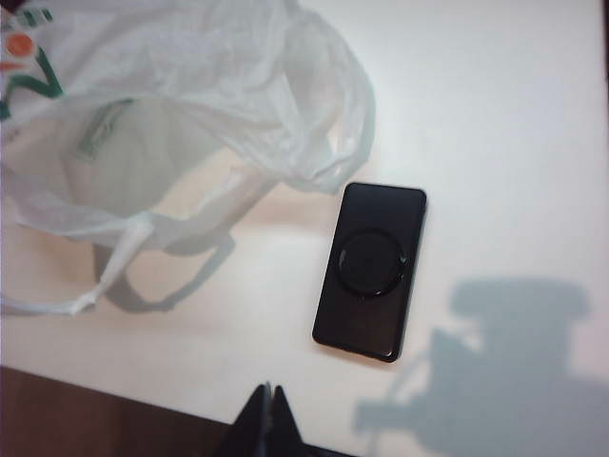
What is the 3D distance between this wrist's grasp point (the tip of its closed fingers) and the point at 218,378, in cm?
31.0

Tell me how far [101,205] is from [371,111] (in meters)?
0.303

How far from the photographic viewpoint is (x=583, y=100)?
0.349 meters

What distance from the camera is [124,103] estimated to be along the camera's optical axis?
49.4 cm

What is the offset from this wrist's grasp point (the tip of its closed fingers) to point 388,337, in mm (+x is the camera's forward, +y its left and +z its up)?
(233, -69, -47)

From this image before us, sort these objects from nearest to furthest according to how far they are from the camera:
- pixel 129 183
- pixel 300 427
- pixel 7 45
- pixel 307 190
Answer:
pixel 7 45 → pixel 300 427 → pixel 307 190 → pixel 129 183

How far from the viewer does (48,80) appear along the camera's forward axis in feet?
0.972

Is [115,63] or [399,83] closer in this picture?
[115,63]

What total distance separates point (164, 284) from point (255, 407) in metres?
0.366

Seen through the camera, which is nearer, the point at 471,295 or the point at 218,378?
the point at 471,295

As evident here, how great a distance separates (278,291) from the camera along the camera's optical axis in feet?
1.269

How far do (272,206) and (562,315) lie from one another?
254mm

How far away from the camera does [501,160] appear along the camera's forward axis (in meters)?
0.357

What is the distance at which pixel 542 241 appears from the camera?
33.0 centimetres

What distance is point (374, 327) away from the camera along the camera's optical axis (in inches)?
13.16

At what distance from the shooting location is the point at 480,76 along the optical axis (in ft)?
1.259

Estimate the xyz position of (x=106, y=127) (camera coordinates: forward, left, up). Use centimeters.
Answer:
(48.5, 22.8, 11.2)

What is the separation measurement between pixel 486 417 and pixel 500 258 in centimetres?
11.6

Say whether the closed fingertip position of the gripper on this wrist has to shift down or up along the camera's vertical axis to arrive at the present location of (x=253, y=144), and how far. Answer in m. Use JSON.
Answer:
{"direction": "up", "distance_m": 0.103}

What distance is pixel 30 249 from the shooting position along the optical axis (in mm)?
497

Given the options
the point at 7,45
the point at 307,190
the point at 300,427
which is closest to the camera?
the point at 7,45

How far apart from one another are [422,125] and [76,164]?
1.212ft

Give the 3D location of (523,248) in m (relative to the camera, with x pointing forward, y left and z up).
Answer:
(0.332, -0.163, -0.017)

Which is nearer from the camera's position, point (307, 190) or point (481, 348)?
point (481, 348)

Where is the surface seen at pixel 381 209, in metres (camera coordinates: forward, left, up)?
(0.360, -0.059, 0.014)

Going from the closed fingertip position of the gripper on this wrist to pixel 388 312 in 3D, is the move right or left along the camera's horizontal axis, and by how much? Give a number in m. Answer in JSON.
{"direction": "right", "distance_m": 0.070}

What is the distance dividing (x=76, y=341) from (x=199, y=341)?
0.468 ft
